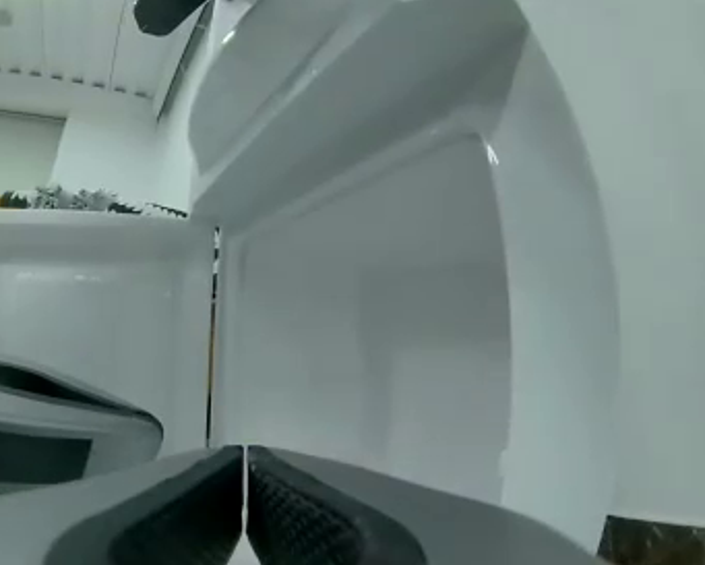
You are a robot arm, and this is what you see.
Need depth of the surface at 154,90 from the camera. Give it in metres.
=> About 2.56 m.
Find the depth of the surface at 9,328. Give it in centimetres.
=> About 19 cm.
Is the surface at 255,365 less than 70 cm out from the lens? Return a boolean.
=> True
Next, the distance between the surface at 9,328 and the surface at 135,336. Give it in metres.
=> About 0.14 m.
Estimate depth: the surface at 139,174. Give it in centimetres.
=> About 252 cm.
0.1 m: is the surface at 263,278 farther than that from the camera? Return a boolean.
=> True
